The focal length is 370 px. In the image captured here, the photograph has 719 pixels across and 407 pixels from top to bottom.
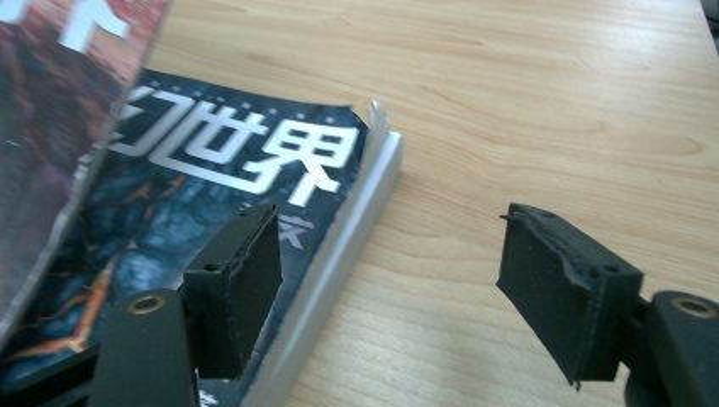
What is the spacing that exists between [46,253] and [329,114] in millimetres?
108

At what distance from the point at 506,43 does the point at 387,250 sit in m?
0.171

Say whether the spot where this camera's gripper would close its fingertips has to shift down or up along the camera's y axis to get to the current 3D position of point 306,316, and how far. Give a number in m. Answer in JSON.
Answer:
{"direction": "down", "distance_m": 0.029}

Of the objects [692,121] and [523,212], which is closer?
[523,212]

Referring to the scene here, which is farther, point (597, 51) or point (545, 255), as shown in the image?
point (597, 51)

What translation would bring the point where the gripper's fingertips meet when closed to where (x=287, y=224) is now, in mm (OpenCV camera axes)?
(-33, 1, 14)

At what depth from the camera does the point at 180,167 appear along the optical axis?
0.485 feet

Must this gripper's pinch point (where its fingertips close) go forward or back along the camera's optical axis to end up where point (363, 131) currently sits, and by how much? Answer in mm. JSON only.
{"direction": "forward", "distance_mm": 32}

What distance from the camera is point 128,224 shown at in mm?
133

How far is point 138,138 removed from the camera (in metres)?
0.160

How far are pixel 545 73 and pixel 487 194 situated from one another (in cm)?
10.2

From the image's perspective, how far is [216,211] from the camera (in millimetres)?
133

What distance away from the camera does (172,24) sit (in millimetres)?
269

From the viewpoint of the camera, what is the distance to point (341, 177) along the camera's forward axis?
5.33 inches

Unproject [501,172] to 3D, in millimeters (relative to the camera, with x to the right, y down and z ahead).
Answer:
(67, -15, 174)

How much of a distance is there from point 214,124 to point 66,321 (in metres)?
0.090

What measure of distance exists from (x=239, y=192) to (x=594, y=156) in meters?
0.164

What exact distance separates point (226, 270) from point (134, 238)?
8.9 cm

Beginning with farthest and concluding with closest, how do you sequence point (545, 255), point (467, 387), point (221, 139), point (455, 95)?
point (455, 95) → point (221, 139) → point (467, 387) → point (545, 255)

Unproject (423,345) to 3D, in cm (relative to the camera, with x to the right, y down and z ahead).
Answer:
(2.3, 5.0, 12.9)

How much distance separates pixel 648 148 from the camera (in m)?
0.178

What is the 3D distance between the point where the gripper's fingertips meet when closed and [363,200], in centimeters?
3.0

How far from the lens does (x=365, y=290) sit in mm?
142

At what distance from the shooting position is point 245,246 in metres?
0.069

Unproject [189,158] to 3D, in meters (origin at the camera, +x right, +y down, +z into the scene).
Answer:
(-0.069, -0.018, 0.150)

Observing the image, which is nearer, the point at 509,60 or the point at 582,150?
the point at 582,150

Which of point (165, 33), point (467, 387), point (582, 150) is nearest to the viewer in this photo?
point (467, 387)
